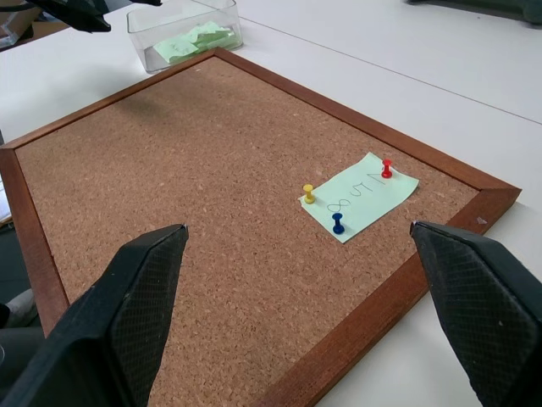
distance from camera to the pale green note at pixel [361, 196]?
A: 7 centimetres B: 13 centimetres C: 24 centimetres
C

Estimate how far from the lens the spot at [528, 203] is.
A: 105 centimetres B: 49 centimetres C: 23 centimetres D: 11 centimetres
C

Estimate how far from the lens the spot at [175, 351] is.
A: 5 centimetres B: 10 centimetres C: 3 centimetres D: 18 centimetres
D

nearer the camera? the spot at [216, 149] or the spot at [279, 338]
A: the spot at [216, 149] B: the spot at [279, 338]
B

Check whether the spot at [436, 29] lies at a greater depth than the spot at [311, 367].
A: Yes B: No
A

i need the depth for the spot at [91, 225]
A: 144 centimetres B: 81 centimetres C: 26 centimetres D: 46 centimetres
C

Find the distance between the spot at [91, 225] and the pale green note at pixel [361, 196].
A: 52 centimetres B: 13 centimetres C: 33 centimetres D: 21 centimetres
D

